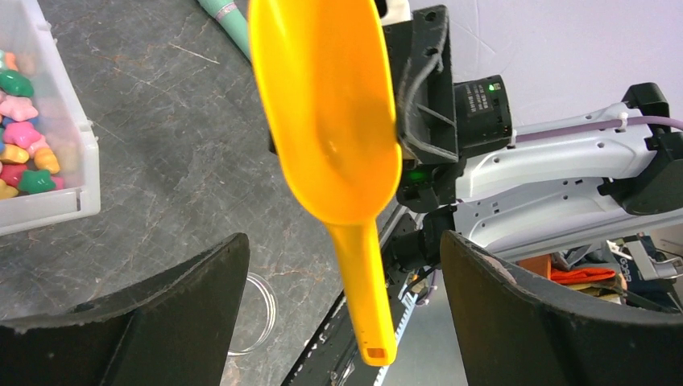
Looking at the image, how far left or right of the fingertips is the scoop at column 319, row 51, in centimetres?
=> 1.0 centimetres to the left.
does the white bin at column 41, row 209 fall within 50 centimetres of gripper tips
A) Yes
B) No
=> A
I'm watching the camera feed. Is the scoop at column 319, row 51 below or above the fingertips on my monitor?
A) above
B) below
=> A
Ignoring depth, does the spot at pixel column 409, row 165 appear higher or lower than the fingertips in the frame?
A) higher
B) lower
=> A
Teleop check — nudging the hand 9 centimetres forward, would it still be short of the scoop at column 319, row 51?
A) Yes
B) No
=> B
